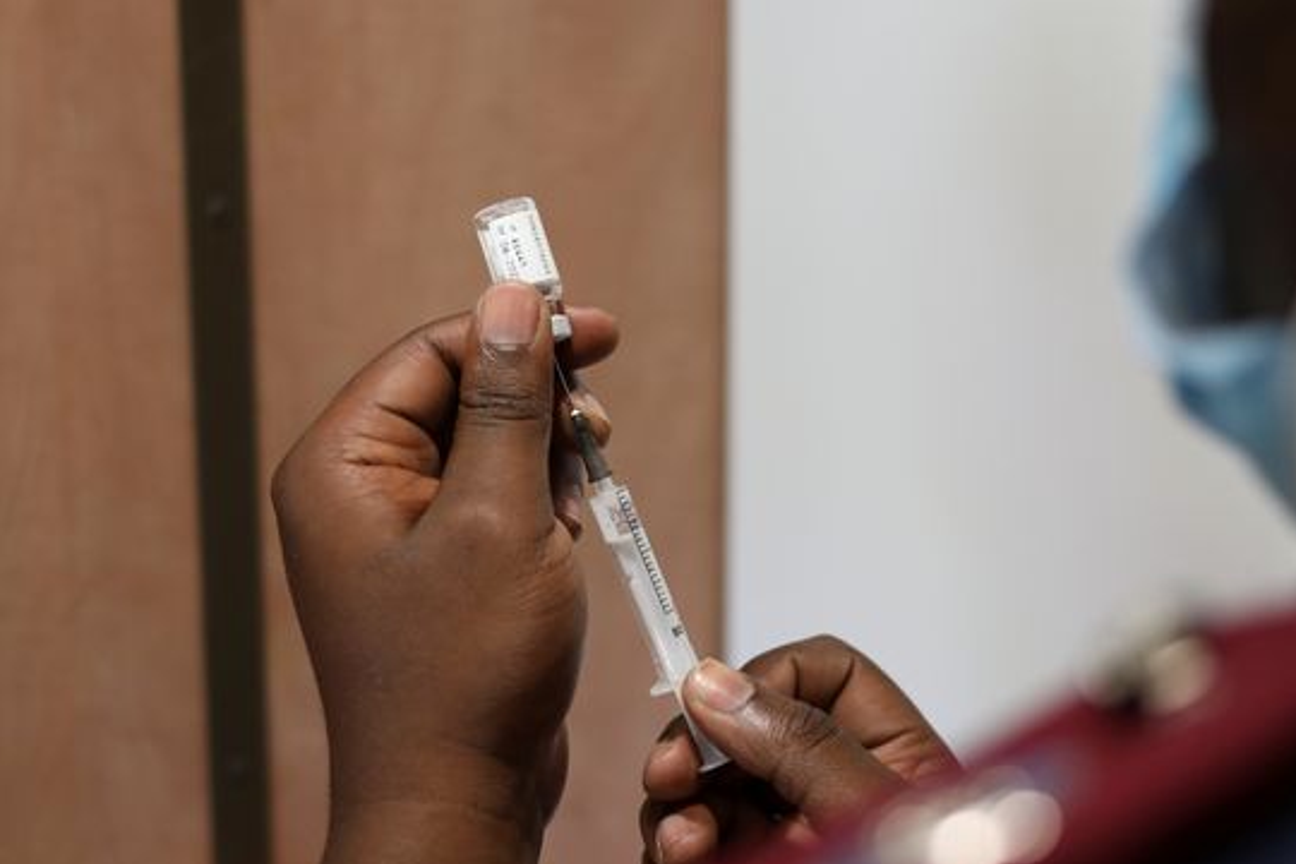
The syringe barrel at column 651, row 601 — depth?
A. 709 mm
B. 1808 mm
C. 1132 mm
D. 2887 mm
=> A. 709 mm
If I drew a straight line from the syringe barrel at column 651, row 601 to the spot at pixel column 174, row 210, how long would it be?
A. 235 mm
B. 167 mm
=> A. 235 mm
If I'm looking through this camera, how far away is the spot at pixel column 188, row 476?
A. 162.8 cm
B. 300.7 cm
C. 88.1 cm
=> C. 88.1 cm
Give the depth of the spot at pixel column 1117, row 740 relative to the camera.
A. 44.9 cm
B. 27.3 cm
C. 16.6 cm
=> A. 44.9 cm
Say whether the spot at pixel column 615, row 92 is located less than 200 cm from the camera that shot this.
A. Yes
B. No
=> A. Yes
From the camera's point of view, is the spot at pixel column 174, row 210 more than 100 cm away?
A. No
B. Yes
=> A. No
